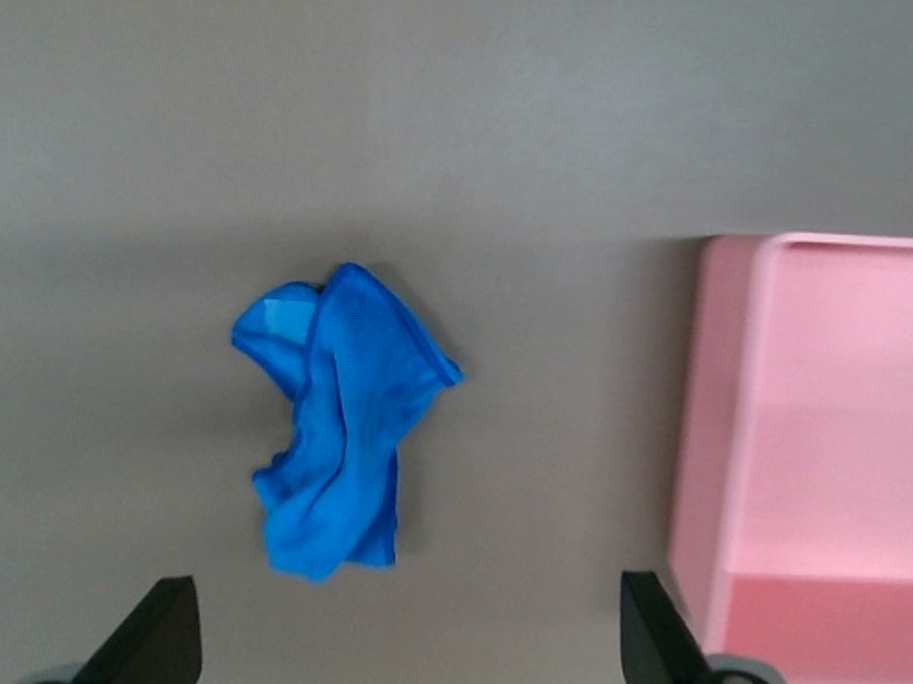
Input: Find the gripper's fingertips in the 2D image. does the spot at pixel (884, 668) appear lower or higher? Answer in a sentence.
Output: In the 2D image, the spot at pixel (884, 668) appears lower than the gripper's fingertips.
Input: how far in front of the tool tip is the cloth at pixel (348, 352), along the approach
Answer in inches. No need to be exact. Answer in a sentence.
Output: In the pointing direction, the distance still to close between the jaws and the cloth at pixel (348, 352) is 9 inches.
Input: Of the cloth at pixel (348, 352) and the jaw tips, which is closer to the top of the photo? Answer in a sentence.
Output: The cloth at pixel (348, 352) is closer to the top edge than the jaw tips.
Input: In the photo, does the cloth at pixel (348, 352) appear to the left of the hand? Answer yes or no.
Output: Yes.
